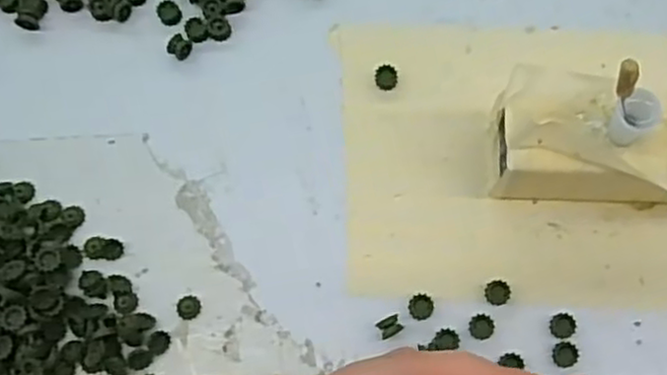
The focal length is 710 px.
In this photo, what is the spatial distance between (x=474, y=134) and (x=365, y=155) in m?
0.042

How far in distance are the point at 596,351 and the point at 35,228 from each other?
20.1cm

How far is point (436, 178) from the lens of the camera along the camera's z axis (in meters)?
0.263

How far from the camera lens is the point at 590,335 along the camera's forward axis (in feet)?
0.793

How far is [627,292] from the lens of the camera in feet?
0.805

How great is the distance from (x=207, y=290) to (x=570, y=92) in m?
0.143

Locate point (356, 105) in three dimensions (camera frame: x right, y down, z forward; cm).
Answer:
(1.0, -3.1, 27.3)

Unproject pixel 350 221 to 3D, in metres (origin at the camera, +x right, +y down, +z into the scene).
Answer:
(0.007, 0.013, 0.260)

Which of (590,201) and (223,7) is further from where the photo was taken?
(223,7)

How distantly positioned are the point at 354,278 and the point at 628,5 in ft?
0.511

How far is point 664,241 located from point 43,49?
0.804 feet

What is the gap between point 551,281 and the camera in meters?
0.248

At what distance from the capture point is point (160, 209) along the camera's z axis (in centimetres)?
26.6

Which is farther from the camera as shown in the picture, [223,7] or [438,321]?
[223,7]

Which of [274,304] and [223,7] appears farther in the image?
[223,7]

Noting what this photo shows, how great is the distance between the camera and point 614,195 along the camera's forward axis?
255mm

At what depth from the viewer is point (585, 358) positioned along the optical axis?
239 mm

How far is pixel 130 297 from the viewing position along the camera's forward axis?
0.843 feet

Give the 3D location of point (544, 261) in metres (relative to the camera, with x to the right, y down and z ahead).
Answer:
(0.076, 0.027, 0.251)

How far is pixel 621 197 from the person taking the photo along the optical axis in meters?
0.254

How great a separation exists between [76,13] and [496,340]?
0.203 metres
